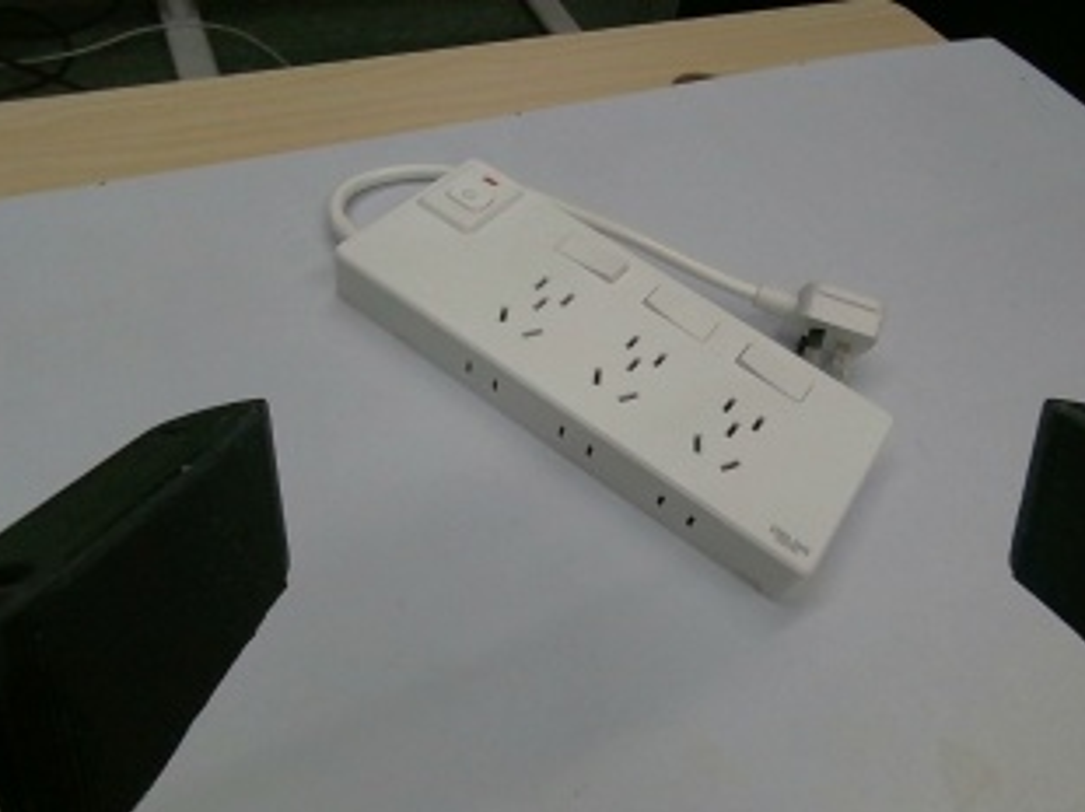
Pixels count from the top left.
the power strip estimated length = 21 centimeters.
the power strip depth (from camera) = 27 centimeters.
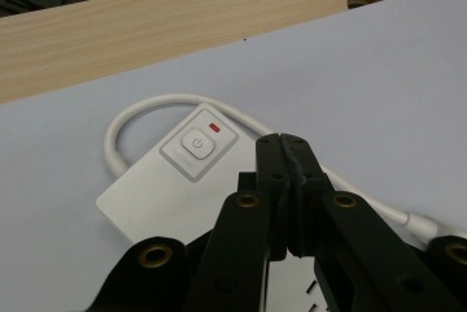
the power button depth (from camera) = 16 centimeters.
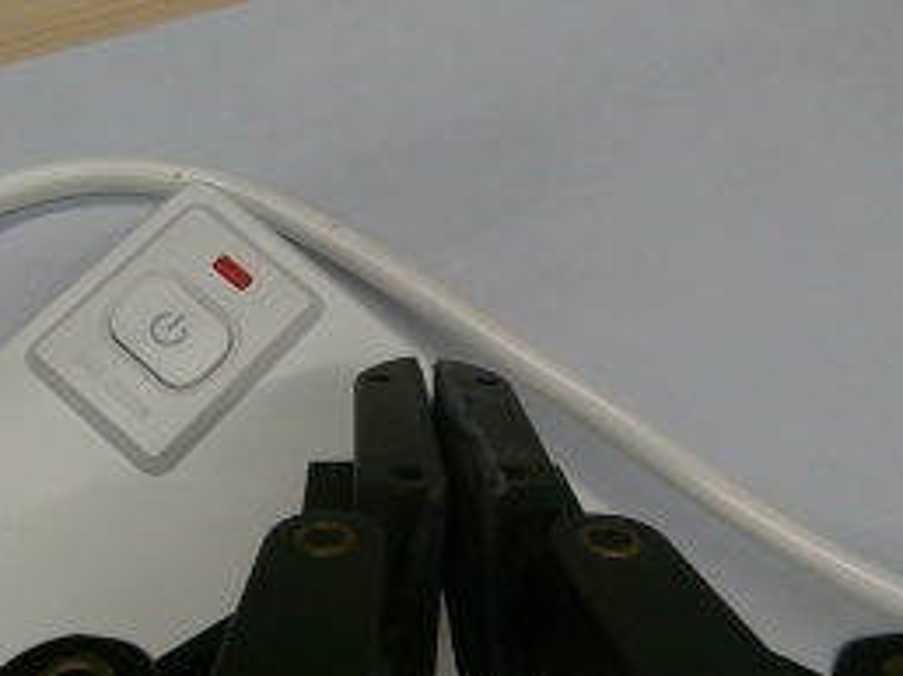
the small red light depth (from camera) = 12 centimeters.
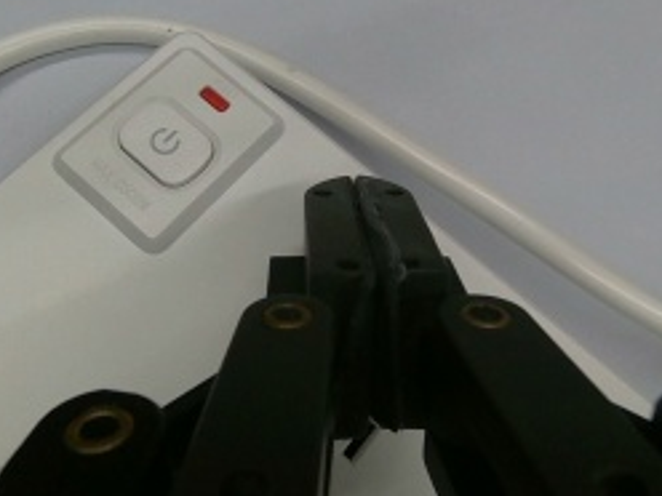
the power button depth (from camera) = 11 centimeters.
